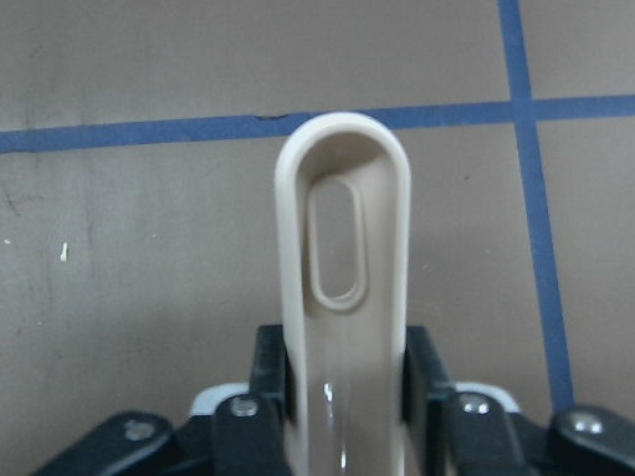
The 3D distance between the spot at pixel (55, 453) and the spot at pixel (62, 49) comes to 166 mm.
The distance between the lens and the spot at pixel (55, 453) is 228 mm.
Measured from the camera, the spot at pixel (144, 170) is 241 mm away.
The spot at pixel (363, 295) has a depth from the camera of 154 mm.
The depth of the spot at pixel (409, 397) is 145 mm.
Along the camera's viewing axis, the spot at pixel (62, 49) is 243 mm out.
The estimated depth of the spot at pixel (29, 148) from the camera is 238 mm.
